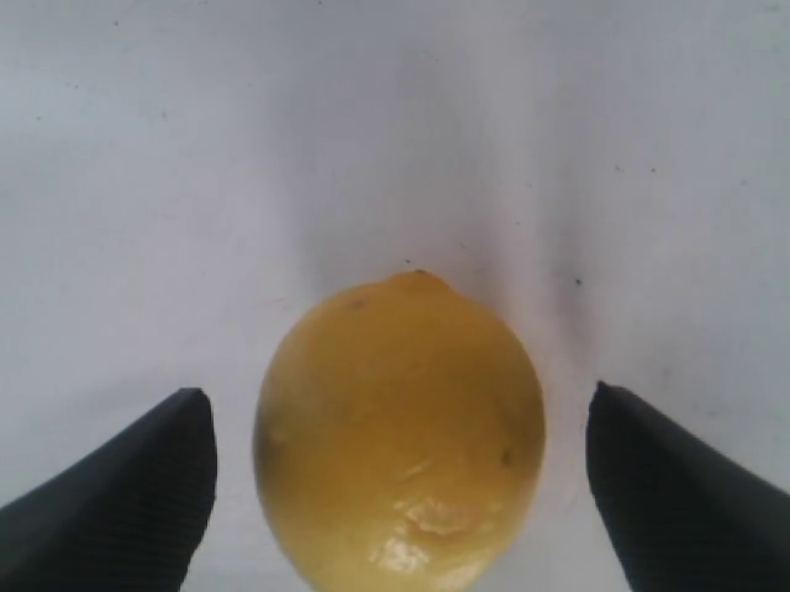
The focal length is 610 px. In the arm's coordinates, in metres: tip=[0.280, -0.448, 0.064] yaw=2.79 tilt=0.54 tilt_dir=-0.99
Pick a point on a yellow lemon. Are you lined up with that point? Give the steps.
Yellow lemon: pixel (403, 432)
Going straight down, the gripper lands at: (401, 430)
Error right in the picture: about 0.012 m
Error up in the picture: about 0.009 m
Picture right, in the arm's axes = (cos(yaw), sin(yaw)) = (cos(2.79), sin(2.79)) = (-0.939, 0.344)
Picture up, in the arm's axes = (-sin(yaw), cos(yaw)) = (-0.344, -0.939)
Move = error right * picture right + error up * picture up = 0.012 * (-0.939, 0.344) + 0.009 * (-0.344, -0.939) = (-0.014, -0.004) m
Target = tip + move = (0.280, -0.448) + (-0.014, -0.004) = (0.266, -0.452) m
Distance to move = sqrt((-0.014)^2 + (-0.004)^2) = 0.015 m
Lined up (within 0.02 m)? 0.015 < 0.02, so yes
